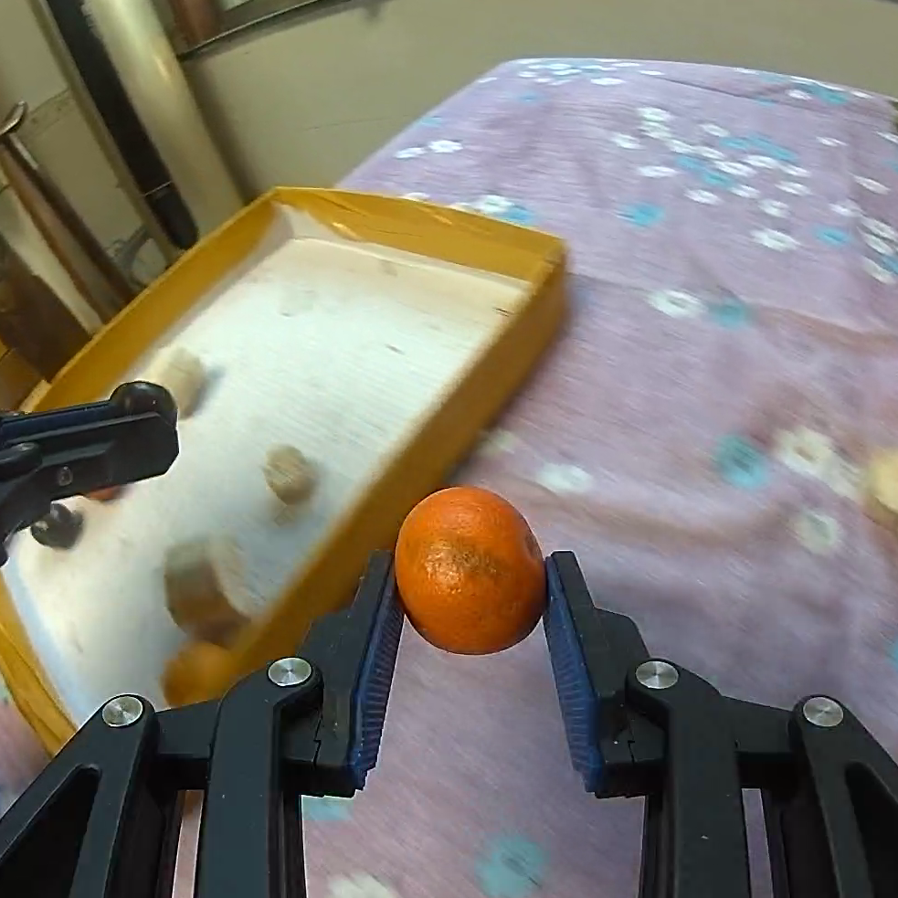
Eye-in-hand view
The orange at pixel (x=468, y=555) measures 2.9 cm across.
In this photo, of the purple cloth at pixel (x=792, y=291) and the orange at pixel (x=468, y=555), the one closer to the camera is the orange.
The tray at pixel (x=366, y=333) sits 30.0 cm from the camera.
